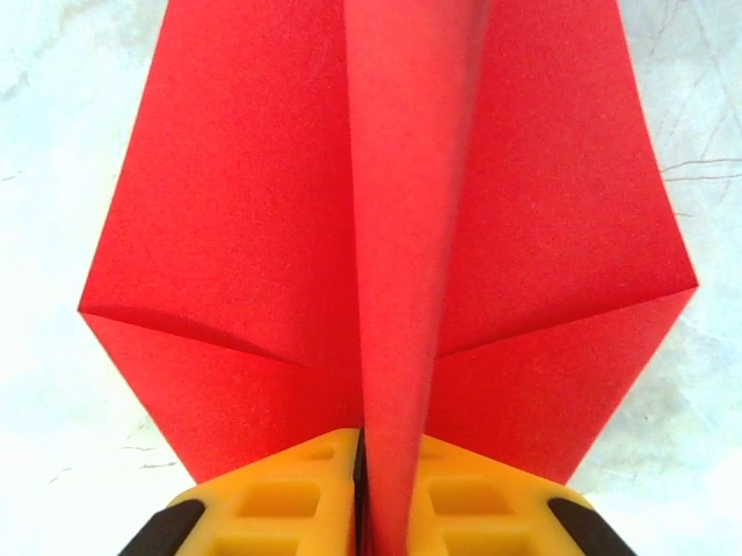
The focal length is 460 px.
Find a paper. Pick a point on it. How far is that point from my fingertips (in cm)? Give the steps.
Where the fingertips would meet: at (372, 451), depth ≈ 9.3 cm
Paper: at (336, 220), depth ≈ 7.7 cm
Ahead = object depth − fingertip depth = 7.7 − 9.3 = -1.6 cm
Right of the fingertips ≈ -0.6 cm
Down from the fingertips ≈ -4.5 cm
Straight-line distance = √(ahead² + right² + down²) = √((-1.6)² + (-0.6)² + (-4.5)²) = 4.8 cm
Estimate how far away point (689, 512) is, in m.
0.091
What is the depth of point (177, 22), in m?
0.073
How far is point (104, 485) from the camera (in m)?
0.103
